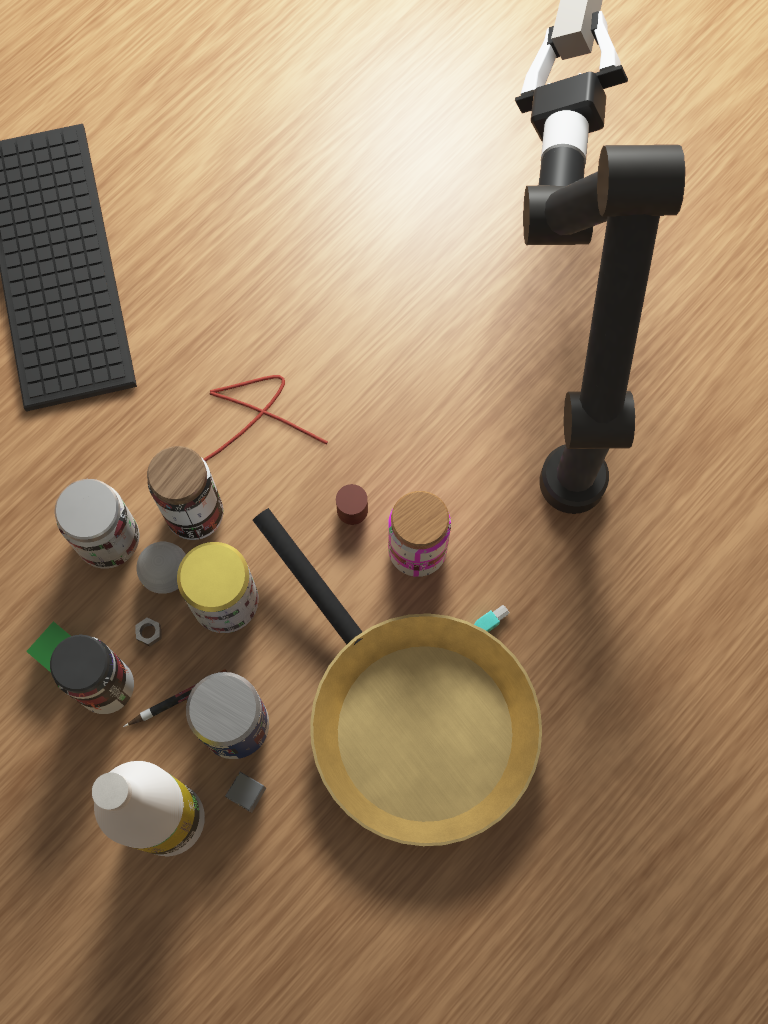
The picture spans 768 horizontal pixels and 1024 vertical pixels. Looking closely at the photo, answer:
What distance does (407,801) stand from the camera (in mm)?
1357

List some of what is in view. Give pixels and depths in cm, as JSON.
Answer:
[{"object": "cylinder", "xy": [352, 504], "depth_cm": 141.9}, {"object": "keyboard", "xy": [59, 272], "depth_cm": 153.3}]

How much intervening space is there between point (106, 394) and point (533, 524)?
514mm

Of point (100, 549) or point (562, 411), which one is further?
point (562, 411)

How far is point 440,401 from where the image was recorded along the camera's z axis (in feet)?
4.914

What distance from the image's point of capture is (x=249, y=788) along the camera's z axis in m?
1.336

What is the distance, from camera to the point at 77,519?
133.8cm

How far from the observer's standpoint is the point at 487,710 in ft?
4.545

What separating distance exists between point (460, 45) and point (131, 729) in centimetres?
94.0

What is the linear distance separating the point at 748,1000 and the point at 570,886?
0.206 m

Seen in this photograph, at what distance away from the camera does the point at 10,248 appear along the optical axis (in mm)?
1540

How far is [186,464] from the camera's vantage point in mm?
1328

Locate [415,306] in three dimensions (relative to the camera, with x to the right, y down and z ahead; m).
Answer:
(0.037, -0.244, 1.534)

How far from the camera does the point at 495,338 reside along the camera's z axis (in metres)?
1.522

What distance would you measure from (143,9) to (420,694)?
0.950 metres

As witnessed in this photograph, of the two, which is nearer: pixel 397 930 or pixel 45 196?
pixel 397 930

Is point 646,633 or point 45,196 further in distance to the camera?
point 45,196

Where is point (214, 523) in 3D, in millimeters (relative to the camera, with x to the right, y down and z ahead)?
(-187, 13, 1426)
